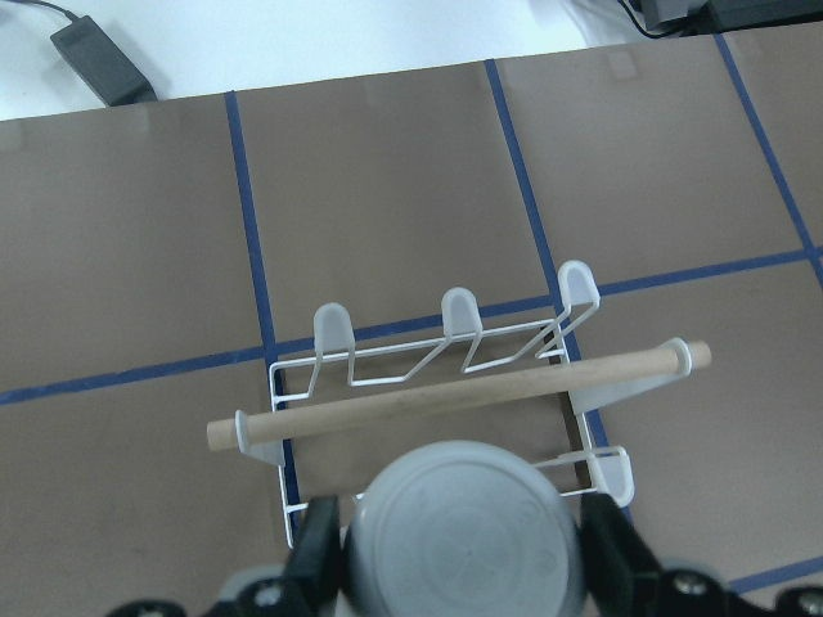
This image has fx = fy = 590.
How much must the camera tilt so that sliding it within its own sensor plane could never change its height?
approximately 18 degrees

